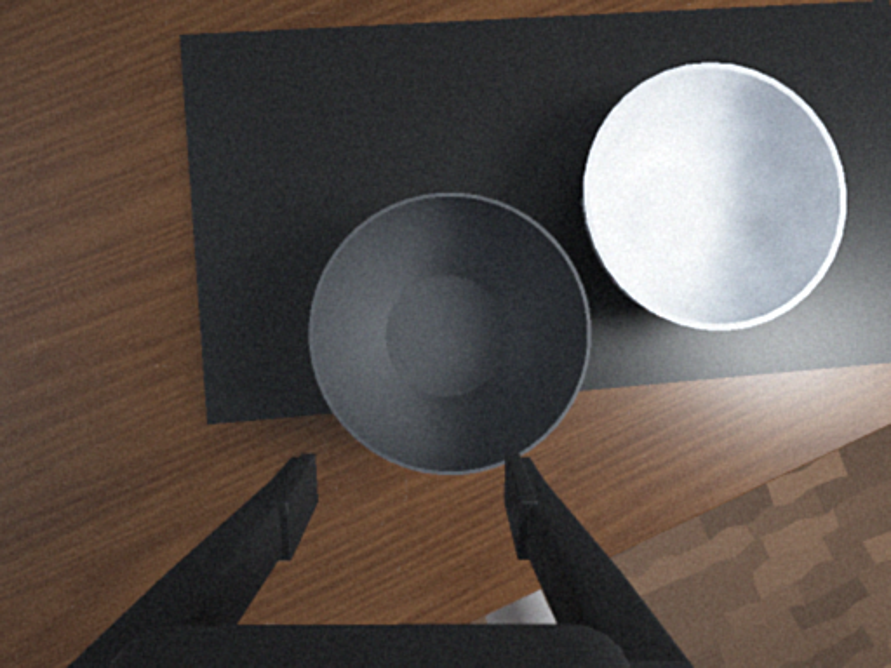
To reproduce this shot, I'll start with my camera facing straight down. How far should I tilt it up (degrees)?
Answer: 3°
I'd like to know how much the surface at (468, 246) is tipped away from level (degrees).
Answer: 52°
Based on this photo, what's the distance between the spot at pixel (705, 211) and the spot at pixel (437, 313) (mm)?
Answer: 186 mm
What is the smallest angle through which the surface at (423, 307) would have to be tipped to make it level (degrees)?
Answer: 0°
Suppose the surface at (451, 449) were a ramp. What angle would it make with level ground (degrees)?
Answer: 66°
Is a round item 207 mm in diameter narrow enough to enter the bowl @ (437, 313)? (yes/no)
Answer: no
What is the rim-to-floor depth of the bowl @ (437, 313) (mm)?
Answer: 57 mm
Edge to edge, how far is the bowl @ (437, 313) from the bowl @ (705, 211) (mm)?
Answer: 24 mm
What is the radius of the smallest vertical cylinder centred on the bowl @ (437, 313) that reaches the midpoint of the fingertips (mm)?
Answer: 56 mm
